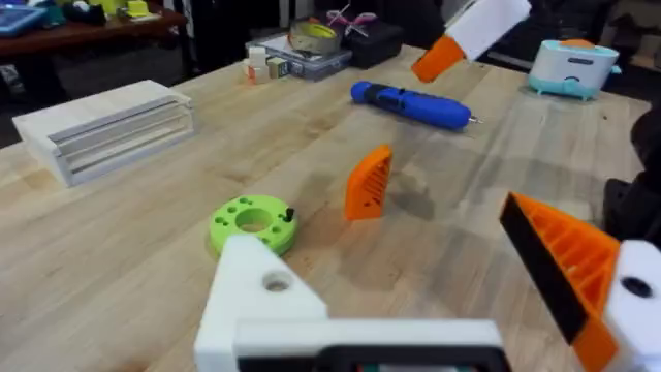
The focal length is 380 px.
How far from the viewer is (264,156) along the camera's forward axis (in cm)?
51.9

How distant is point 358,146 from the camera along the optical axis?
1.825ft

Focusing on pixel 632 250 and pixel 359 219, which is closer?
pixel 632 250

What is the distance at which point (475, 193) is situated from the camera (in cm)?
48.0

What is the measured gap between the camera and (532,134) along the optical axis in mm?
620

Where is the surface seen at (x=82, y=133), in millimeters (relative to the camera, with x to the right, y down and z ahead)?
(-299, -68, 458)

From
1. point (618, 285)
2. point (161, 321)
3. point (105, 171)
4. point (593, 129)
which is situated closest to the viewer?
point (618, 285)

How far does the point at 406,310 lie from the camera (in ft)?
1.101

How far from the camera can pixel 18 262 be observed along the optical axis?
0.352 m

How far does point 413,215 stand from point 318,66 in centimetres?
41.1

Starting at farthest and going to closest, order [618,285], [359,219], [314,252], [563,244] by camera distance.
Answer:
[359,219]
[314,252]
[563,244]
[618,285]

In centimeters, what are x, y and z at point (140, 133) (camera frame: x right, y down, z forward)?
(-25.5, -7.6, 51.4)

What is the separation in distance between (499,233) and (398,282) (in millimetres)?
147

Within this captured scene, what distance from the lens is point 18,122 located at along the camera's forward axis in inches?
17.95

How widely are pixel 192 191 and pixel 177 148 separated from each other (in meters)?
0.105

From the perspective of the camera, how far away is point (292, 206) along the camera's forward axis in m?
0.440

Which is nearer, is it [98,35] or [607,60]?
[607,60]

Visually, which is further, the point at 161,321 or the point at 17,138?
the point at 17,138

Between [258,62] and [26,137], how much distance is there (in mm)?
379

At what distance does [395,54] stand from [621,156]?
1.672 ft

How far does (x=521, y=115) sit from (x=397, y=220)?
15.77 inches

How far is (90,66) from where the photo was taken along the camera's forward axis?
298.2 centimetres

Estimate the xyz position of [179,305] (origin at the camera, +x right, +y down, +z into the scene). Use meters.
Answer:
(-0.128, 0.100, 0.326)
